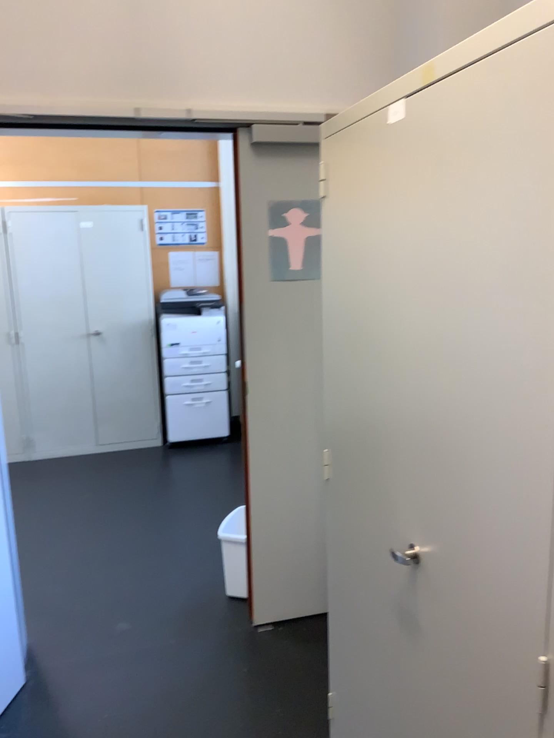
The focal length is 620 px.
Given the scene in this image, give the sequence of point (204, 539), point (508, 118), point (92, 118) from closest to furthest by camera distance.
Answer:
point (508, 118)
point (92, 118)
point (204, 539)

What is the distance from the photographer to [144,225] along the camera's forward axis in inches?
184

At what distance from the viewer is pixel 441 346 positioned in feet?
3.60

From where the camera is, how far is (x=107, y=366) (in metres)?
4.79

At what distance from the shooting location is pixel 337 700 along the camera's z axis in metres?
1.92

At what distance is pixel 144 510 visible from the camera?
378 centimetres

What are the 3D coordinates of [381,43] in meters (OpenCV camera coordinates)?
(0.39, -1.18, 2.29)

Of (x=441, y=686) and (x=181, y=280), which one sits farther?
(x=181, y=280)

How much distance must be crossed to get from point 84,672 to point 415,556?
1.68 m

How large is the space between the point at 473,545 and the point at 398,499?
0.35 meters

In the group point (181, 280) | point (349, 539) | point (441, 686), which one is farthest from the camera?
point (181, 280)

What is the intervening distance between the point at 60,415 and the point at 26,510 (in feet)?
3.63

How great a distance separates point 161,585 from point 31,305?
8.32 ft

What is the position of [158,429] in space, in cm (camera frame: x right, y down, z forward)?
(-94, 55, 494)

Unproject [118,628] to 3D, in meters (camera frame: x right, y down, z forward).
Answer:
(-0.66, 1.13, 2.60)

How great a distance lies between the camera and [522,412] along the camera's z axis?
0.89 meters

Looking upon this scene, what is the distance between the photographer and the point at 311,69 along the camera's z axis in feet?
7.38

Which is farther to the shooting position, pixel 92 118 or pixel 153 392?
pixel 153 392

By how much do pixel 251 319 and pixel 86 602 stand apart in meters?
1.52

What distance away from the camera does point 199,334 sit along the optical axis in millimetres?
4812

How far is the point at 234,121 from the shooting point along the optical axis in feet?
7.25

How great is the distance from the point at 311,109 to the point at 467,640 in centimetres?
185

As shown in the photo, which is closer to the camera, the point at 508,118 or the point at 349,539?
the point at 508,118
